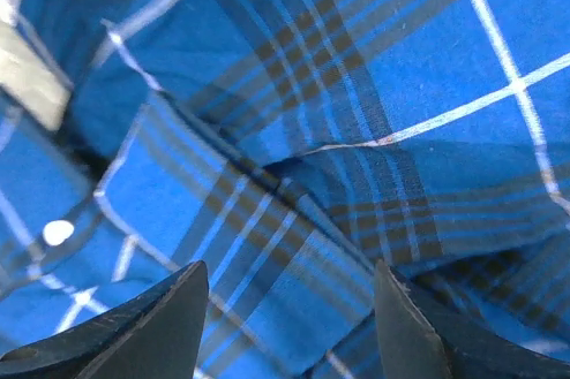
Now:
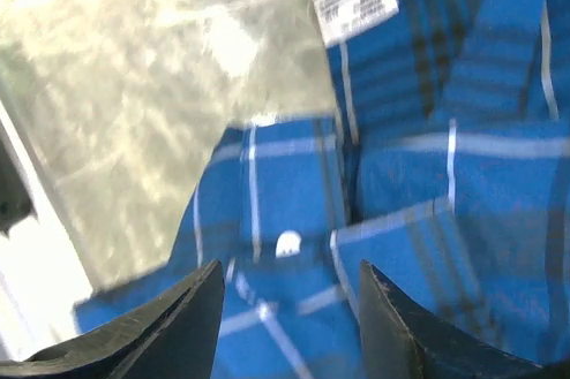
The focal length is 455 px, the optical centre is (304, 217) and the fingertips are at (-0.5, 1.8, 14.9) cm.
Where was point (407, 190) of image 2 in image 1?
[121, 116]
